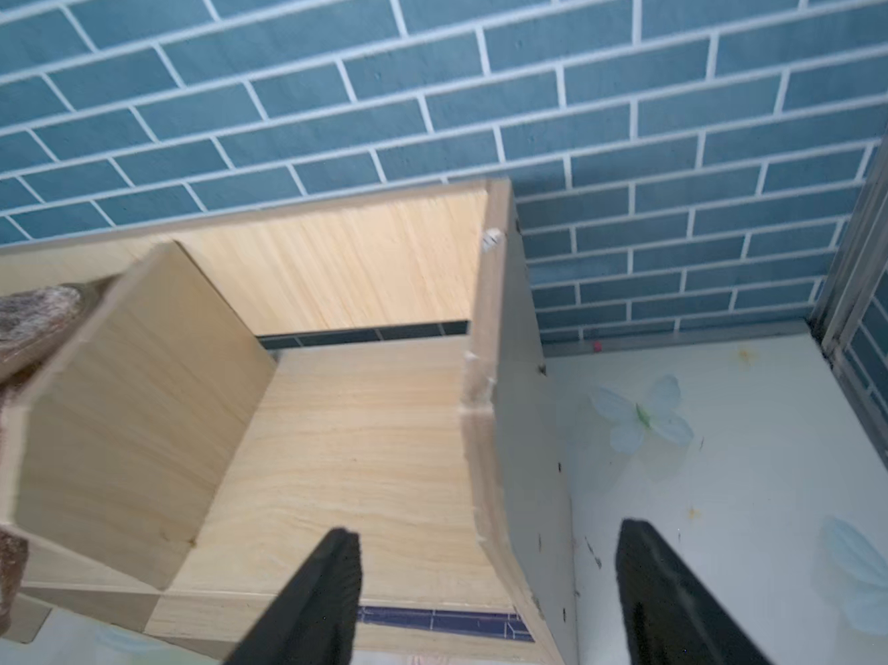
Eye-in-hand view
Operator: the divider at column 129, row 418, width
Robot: around 11.1cm
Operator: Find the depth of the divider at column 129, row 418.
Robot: around 22.5cm
